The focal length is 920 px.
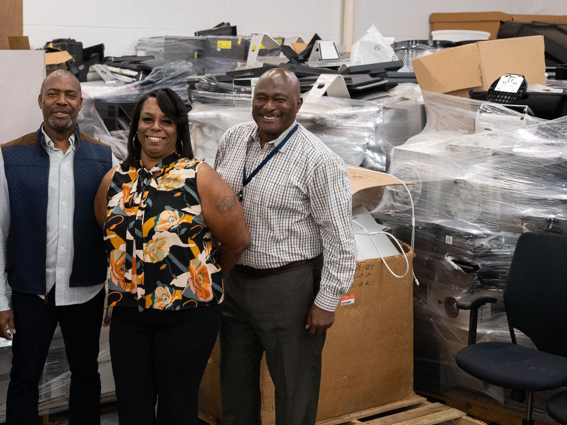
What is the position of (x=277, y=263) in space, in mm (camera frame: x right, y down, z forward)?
(-22, 159, 2870)

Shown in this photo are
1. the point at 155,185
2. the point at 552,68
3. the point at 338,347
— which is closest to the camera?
the point at 155,185

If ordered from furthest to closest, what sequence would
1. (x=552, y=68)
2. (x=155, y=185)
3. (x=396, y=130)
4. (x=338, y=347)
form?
(x=552, y=68) > (x=396, y=130) > (x=338, y=347) > (x=155, y=185)

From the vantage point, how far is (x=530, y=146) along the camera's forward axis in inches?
153

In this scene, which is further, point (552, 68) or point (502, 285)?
point (552, 68)

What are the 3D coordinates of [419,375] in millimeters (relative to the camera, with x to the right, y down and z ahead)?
(581, 709, 4051)

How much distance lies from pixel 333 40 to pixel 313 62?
2.23 metres

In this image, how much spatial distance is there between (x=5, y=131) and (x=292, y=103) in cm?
220

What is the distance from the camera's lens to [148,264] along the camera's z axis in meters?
2.61

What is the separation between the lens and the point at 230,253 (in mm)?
2787

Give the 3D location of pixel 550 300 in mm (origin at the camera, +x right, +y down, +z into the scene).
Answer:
(954, 320, 3433)

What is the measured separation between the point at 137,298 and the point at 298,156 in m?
0.67

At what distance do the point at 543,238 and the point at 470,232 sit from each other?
36 centimetres

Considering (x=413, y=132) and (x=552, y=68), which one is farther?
(x=552, y=68)

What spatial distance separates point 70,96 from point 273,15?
15.8ft

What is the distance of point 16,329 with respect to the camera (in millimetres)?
2868

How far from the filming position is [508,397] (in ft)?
12.3

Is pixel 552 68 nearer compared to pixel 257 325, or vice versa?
pixel 257 325

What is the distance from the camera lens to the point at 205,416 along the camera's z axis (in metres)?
3.60

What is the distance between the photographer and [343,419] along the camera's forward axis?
3.58 metres

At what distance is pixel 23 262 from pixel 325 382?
1.31 metres

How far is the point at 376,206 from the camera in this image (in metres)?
3.84

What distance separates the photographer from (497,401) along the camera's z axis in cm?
380
